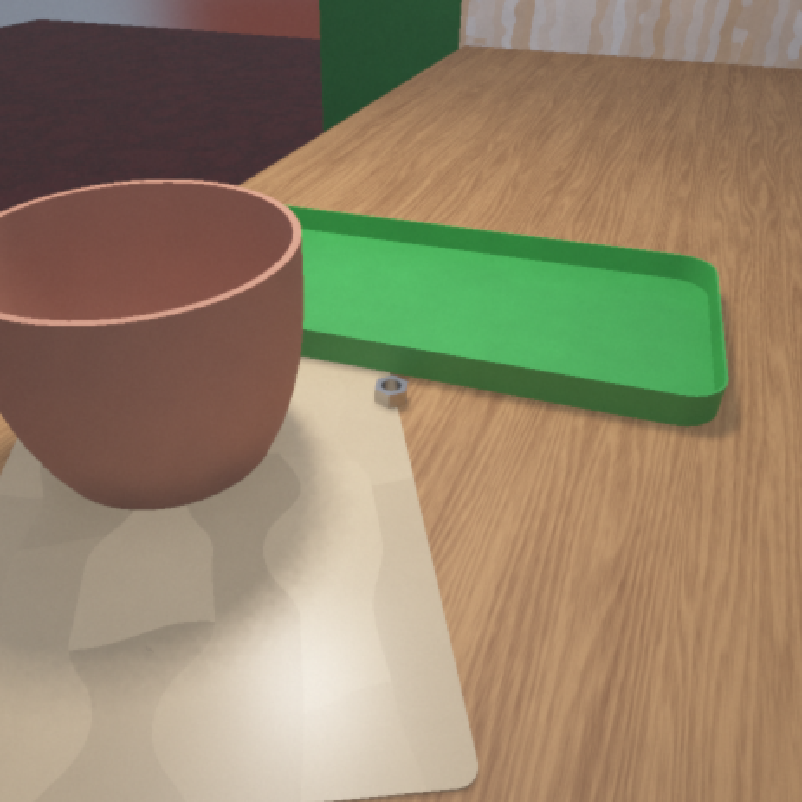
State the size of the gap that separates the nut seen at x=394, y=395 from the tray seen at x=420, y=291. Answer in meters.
0.017
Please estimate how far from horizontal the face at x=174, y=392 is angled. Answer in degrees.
86
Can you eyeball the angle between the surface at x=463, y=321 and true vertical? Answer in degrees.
90
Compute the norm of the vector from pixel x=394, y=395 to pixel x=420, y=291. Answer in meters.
0.152
